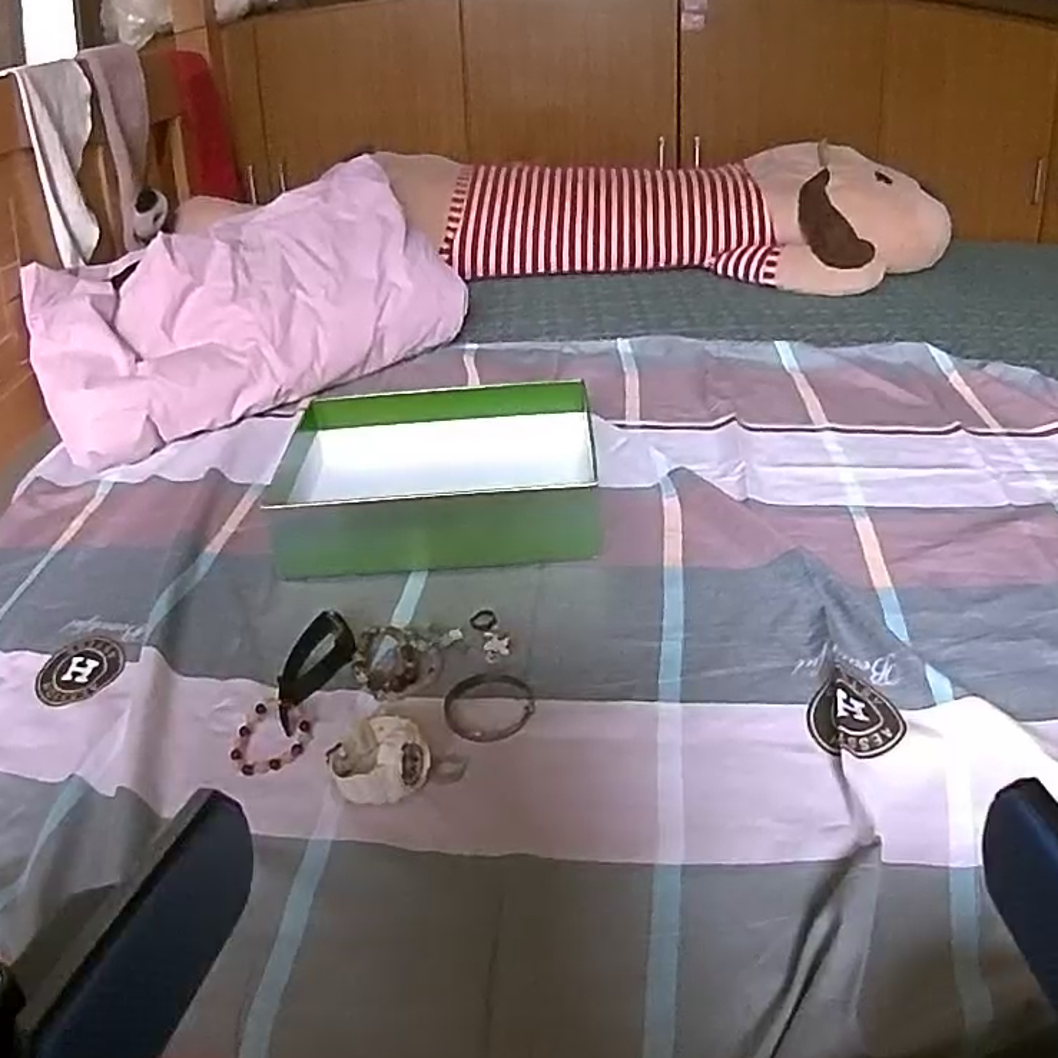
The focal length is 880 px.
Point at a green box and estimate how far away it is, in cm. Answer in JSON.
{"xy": [478, 497], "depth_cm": 67.5}
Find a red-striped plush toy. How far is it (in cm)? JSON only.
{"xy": [813, 219], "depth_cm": 127.3}
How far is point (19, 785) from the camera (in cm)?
49.7
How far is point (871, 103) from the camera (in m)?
1.452
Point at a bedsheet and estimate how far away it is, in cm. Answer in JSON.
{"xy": [646, 969], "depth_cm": 42.1}
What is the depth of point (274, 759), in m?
0.540
